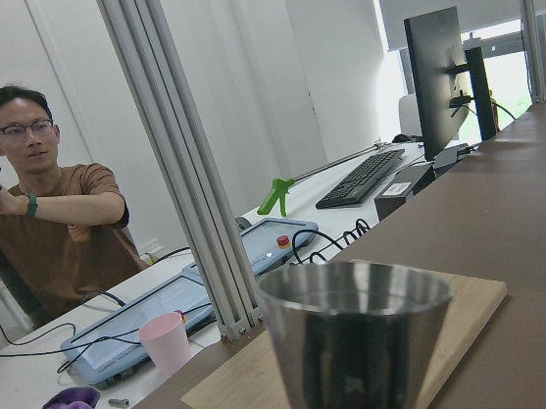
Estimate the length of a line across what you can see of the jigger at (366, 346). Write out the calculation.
Physical span ≈ 3.5 cm
Edges: (273, 346), (433, 346)
Apparent span = 433 - 273 = 160 px
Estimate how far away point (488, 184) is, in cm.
90.2
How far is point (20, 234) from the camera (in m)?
1.339
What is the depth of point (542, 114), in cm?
128.0
